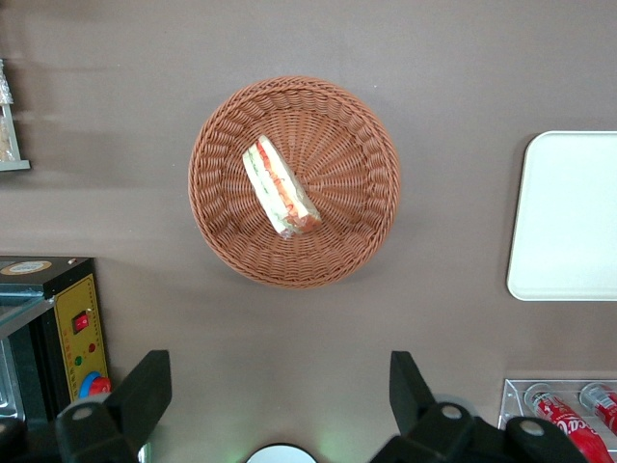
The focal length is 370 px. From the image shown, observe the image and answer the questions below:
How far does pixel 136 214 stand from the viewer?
587mm

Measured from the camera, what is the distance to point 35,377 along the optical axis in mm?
501

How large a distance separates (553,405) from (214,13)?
790 mm

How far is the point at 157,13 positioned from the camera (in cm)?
51.4

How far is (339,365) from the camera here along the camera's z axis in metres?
0.650

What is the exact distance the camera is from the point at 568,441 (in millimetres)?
92

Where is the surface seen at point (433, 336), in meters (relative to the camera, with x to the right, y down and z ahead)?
(0.207, 0.169, 0.634)

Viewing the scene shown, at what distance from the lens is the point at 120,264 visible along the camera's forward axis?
23.95 inches

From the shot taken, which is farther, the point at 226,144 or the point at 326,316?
the point at 326,316

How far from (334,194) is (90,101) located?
1.257ft

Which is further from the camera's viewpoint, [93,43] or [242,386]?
[242,386]

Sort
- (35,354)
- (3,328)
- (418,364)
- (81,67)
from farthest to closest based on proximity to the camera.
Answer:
1. (418,364)
2. (81,67)
3. (35,354)
4. (3,328)

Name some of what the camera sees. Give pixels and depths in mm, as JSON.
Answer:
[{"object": "basket", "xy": [366, 125], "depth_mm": 508}]

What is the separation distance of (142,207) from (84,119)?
0.497 ft

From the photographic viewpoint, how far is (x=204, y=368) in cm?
65.6

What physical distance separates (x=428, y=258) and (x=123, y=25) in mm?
564

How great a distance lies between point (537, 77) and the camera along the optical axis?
1.733ft

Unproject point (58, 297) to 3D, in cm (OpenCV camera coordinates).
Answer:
(-35.3, 8.5, 51.9)
